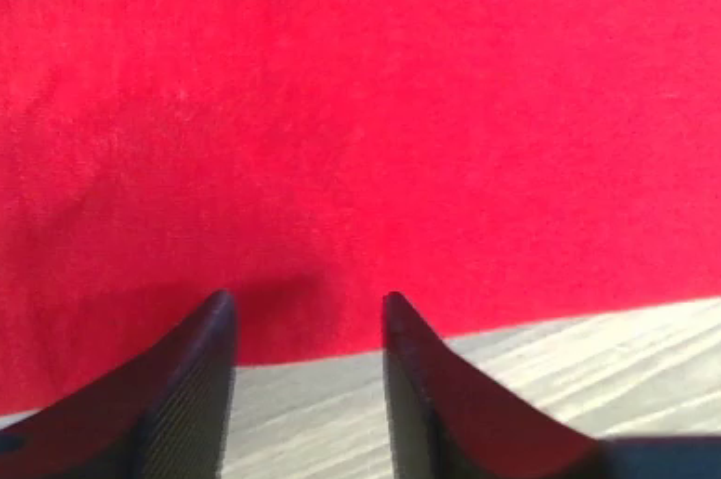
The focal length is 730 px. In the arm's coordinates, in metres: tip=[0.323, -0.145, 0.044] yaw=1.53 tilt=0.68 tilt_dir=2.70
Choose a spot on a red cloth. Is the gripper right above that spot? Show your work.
Red cloth: pixel (547, 39)
Where the gripper would land: (278, 271)
Offset right in the picture ≈ 0.067 m
Offset up in the picture ≈ 0.053 m
Picture right, in the arm's axes = (cos(yaw), sin(yaw)) = (cos(1.53), sin(1.53)) = (0.041, 0.999)
Picture up, in the arm's axes = (-sin(yaw), cos(yaw)) = (-0.999, 0.041)
Move = offset right × picture right + offset up × picture up = 0.067 × (0.041, 0.999) + 0.053 × (-0.999, 0.041) = (-0.050, 0.069) m
Target = tip + move = (0.323, -0.145) + (-0.050, 0.069) = (0.273, -0.076) m
Length of the move = √((-0.050)² + 0.069²) = 0.085 m
Lined up (within 0.02 m)? 0.085 ≥ 0.02, so no
